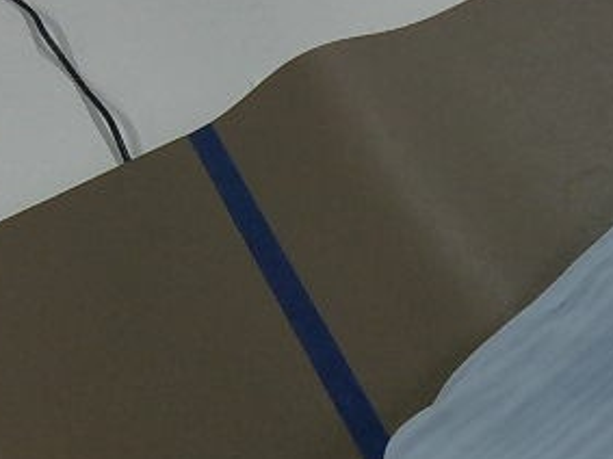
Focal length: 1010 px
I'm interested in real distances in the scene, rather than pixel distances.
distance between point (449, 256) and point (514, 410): 6.8 centimetres
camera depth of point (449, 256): 33.7 centimetres
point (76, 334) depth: 34.8 centimetres
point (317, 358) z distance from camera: 32.4 centimetres
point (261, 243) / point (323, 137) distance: 5.0 centimetres
